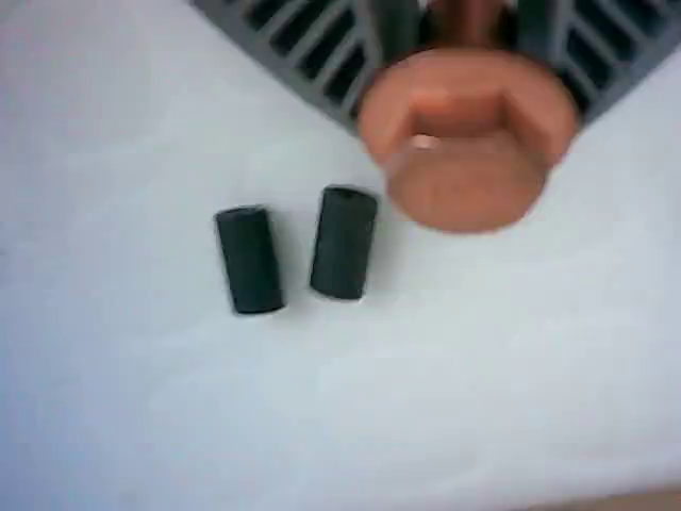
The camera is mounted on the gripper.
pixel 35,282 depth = 28.8 cm
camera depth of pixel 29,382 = 27.3 cm
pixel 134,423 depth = 27.7 cm
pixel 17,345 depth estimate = 27.8 cm
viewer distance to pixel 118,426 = 27.5 cm
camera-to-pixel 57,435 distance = 26.6 cm
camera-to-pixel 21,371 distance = 27.4 cm
